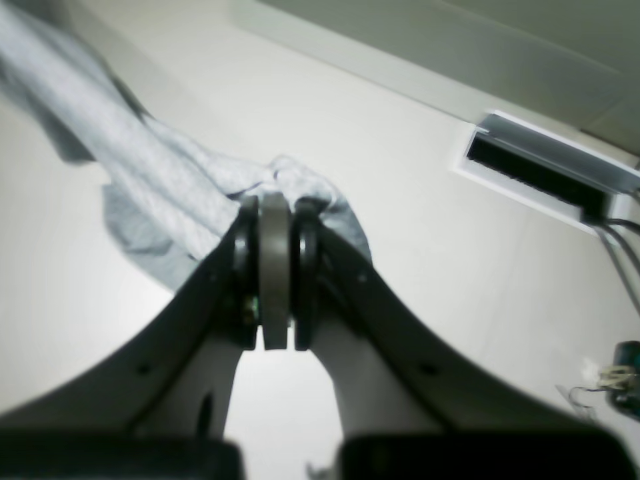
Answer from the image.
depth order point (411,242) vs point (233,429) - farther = Point (411,242).
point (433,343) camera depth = 6.7 centimeters.
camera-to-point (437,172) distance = 51.6 centimeters.
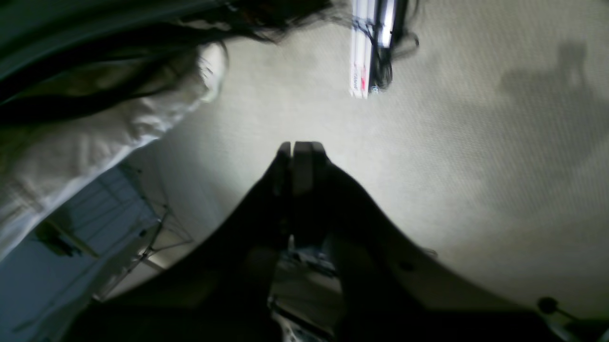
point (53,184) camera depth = 60.4 centimeters.
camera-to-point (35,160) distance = 58.1 centimeters.
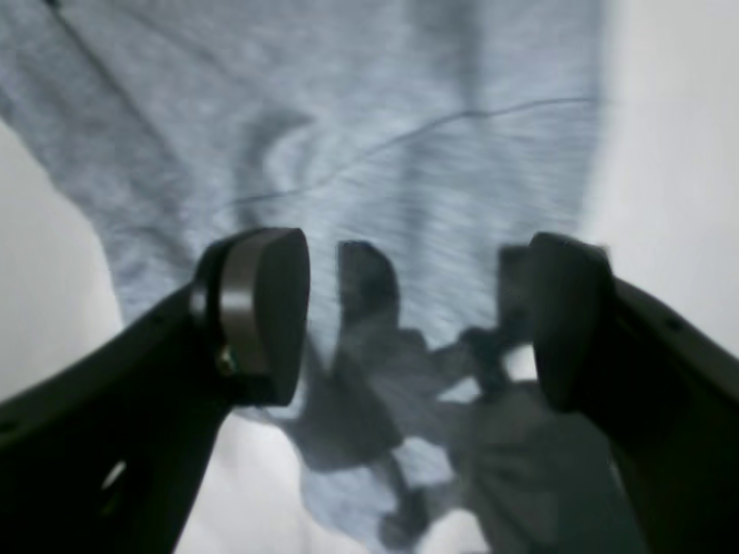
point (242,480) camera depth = 18.5 centimeters.
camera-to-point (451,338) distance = 15.7 centimeters.
